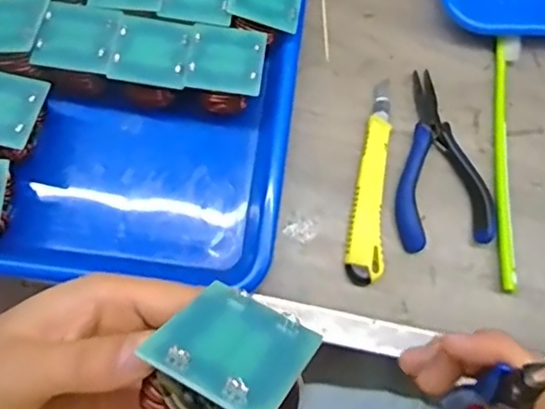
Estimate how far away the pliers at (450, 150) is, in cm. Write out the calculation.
Edges: (414, 71), (489, 243)
Actual size across the line of sight ≈ 12.8 cm
Size in the image = √((489 - 414)² + (243 - 71)²) = 188 px
Focal length ≈ 590 px
Depth = focal length · actual size / size in the image = 590 · 12.8 / 188 = 40.2 cm
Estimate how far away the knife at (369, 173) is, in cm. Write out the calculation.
Edges: (375, 86), (364, 285)
Actual size across the line of sight ≈ 13.3 cm
Size in the image = √((375 - 364)² + (285 - 86)²) = 199 px
Depth = focal length · actual size / size in the image = 590 · 13.3 / 199 = 39.4 cm
